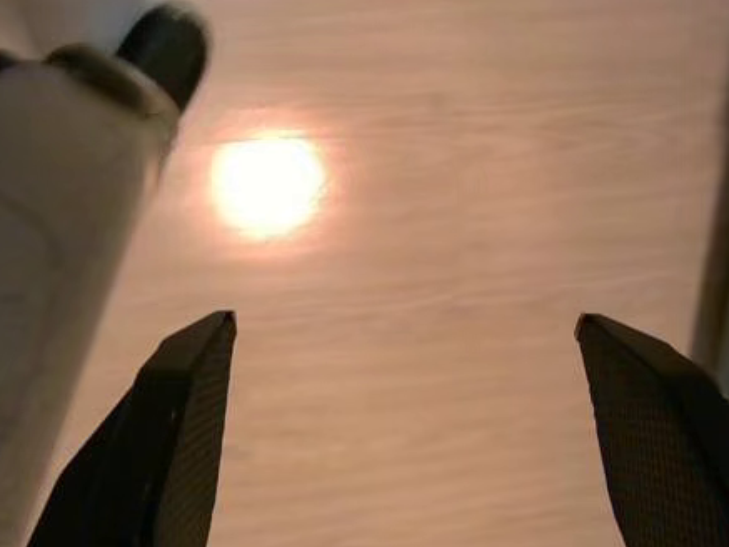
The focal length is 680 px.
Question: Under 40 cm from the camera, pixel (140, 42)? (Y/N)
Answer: N.

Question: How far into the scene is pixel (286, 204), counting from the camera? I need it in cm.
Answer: It's roughly 60.4 cm from the lens.

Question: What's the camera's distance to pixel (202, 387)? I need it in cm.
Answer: Pixel (202, 387) sits about 8.6 cm away.

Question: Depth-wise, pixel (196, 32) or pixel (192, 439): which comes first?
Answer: Pixel (192, 439), it seems.

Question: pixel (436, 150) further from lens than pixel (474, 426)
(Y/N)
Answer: N.

